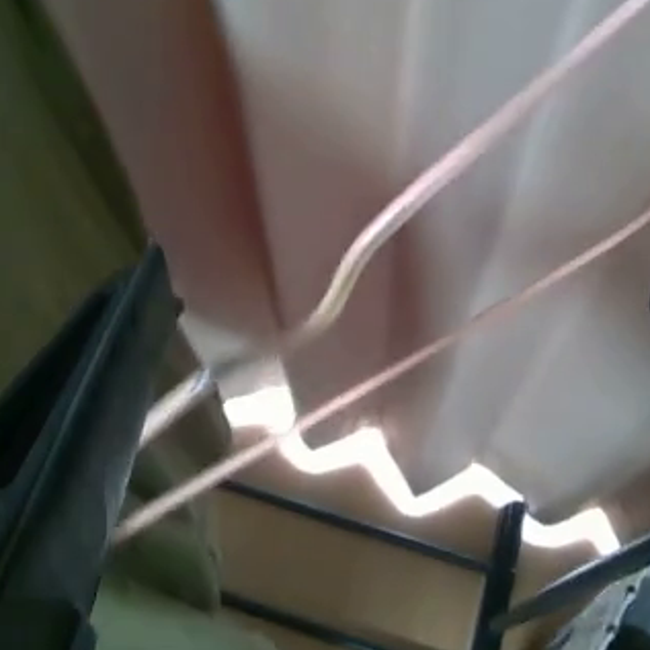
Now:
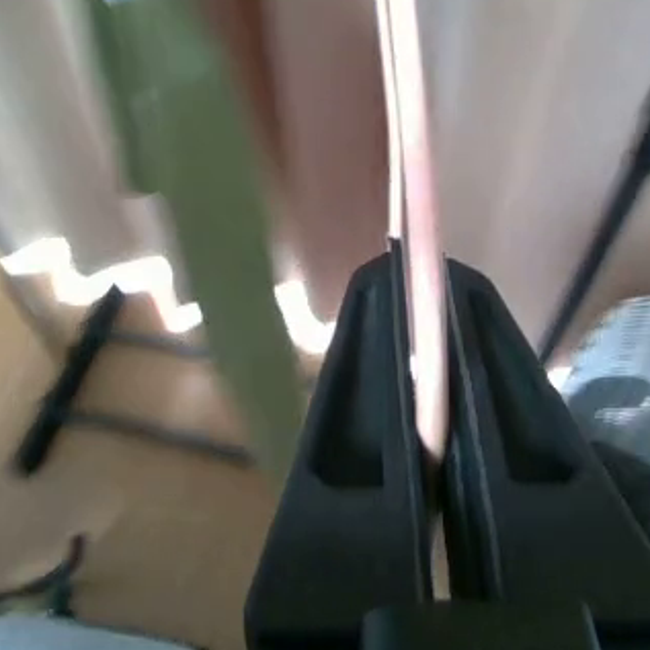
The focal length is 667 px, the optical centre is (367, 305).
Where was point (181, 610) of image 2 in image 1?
out of view
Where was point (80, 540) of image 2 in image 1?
out of view
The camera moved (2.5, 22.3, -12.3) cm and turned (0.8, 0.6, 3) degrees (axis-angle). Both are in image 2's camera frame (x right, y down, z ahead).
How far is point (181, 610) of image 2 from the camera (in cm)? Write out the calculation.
Match in image 1: out of view, so can't triangulate
Estimated depth ≈ 98.6 cm
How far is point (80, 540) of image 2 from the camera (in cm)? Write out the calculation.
Match in image 1: out of view, so can't triangulate
Estimated depth ≈ 101.8 cm
